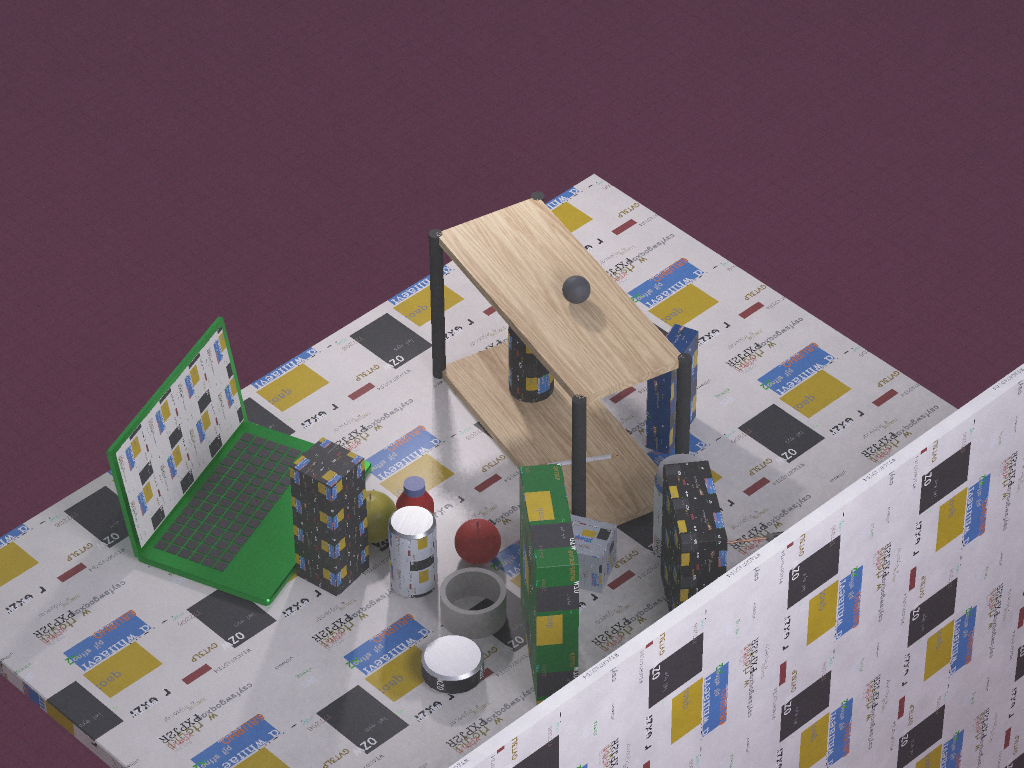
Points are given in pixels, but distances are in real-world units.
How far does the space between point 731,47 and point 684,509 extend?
2295 mm

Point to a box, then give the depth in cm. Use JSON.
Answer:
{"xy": [548, 579], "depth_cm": 502.4}

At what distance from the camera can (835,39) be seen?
288.09 inches

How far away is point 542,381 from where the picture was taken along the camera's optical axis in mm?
5583

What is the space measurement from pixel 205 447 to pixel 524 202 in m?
0.579

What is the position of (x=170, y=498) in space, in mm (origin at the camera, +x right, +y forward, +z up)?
(-482, 5432, -162)

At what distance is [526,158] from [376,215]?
315 mm

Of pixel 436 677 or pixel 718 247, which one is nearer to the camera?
pixel 436 677

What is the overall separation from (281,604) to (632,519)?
517mm

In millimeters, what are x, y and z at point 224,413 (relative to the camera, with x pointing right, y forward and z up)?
(-413, 5526, -42)

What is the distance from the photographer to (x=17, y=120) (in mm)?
7153

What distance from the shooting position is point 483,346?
5.726 metres

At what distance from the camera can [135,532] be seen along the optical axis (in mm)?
5364

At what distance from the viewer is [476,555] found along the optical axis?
17.545 feet

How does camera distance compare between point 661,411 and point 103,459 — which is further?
point 103,459

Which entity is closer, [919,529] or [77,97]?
[919,529]

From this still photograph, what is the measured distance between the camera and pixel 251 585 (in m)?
5.340

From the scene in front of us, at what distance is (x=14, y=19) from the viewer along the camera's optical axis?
7.385 m

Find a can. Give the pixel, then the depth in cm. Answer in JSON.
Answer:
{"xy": [452, 664], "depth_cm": 519.3}
